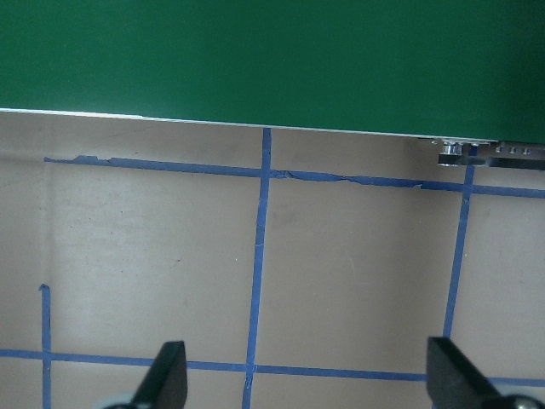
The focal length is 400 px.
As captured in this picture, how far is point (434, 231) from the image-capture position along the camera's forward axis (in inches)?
18.51

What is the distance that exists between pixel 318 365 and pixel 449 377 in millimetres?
392

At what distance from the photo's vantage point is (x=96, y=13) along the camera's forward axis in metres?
0.361

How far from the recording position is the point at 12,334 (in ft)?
1.550

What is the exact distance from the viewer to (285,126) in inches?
14.75

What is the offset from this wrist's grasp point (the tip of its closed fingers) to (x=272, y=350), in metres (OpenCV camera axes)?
(-0.013, 0.120, 0.327)

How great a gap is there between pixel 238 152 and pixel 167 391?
13.76 inches

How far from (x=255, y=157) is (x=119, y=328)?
264 mm

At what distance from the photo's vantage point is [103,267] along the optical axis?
46.4 centimetres

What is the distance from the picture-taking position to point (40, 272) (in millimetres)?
462

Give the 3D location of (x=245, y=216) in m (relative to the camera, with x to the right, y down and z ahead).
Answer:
(-0.033, 0.013, 0.461)

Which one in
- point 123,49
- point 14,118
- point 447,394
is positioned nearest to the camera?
point 447,394

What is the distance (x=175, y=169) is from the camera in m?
0.450

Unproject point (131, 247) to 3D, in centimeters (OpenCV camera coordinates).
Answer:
(-16.6, 4.9, 46.3)

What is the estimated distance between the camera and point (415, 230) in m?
0.469

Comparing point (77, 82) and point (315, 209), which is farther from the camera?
point (315, 209)

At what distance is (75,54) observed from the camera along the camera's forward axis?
364 mm

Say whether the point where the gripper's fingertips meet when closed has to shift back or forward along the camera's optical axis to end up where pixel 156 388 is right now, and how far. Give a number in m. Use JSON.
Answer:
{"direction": "back", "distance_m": 0.047}

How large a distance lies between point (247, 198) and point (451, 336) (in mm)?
306

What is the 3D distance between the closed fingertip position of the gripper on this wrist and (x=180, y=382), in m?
0.050

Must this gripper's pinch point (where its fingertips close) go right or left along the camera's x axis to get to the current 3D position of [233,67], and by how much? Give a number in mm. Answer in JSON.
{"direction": "left", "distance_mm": 49}

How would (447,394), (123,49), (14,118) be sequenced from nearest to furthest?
(447,394) → (123,49) → (14,118)

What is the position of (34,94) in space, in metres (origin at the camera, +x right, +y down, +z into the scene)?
(-0.222, -0.104, 0.366)

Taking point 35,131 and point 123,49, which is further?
point 35,131

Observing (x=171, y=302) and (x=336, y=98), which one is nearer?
(x=336, y=98)

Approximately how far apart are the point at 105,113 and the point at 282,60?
173mm

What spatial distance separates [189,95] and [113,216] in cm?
17.9
